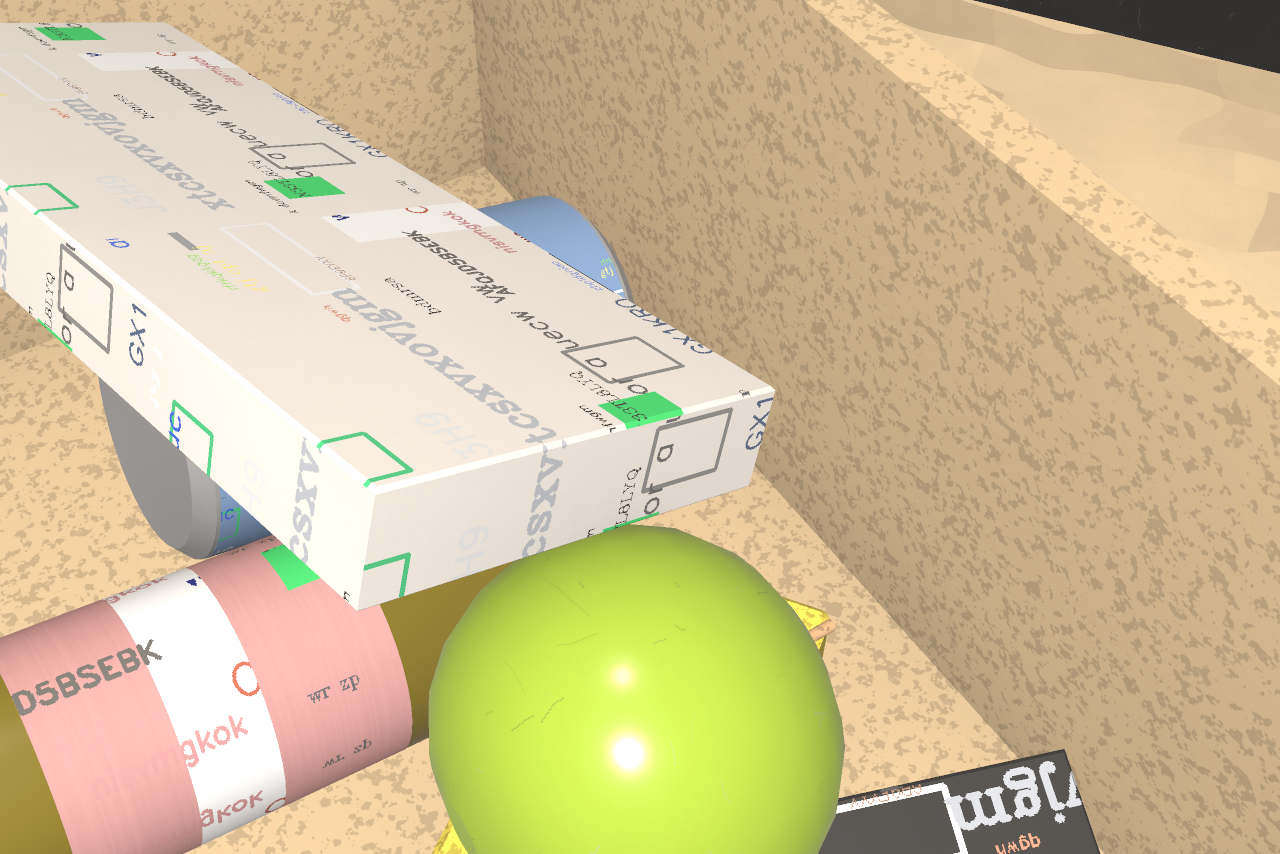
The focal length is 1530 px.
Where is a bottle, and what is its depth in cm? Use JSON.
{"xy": [208, 702], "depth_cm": 31.5}
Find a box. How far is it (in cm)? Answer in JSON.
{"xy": [339, 322], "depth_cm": 27.5}
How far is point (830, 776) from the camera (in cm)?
26.2
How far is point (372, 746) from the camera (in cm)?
34.0
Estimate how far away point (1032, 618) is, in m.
0.377
